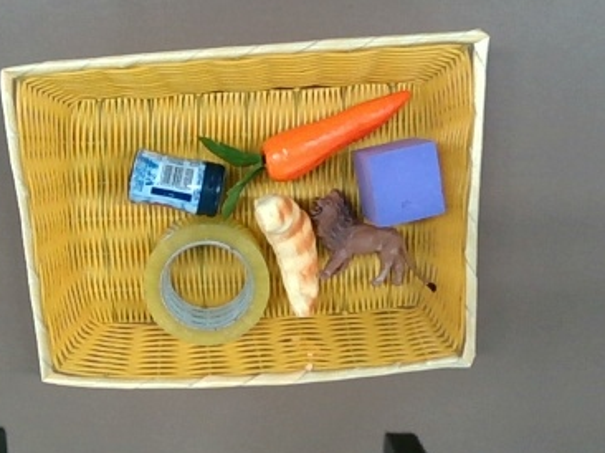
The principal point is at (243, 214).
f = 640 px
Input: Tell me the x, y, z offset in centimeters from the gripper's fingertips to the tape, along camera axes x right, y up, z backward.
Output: (-3.4, -3.8, -41.3)
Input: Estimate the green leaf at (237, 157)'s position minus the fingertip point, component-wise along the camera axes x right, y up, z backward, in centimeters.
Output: (0.5, 10.9, -39.9)
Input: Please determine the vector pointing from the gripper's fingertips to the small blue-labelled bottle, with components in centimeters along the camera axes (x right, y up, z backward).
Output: (-3.4, 8.4, -37.9)
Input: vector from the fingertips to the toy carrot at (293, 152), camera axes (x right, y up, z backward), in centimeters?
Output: (5.3, 11.2, -38.5)
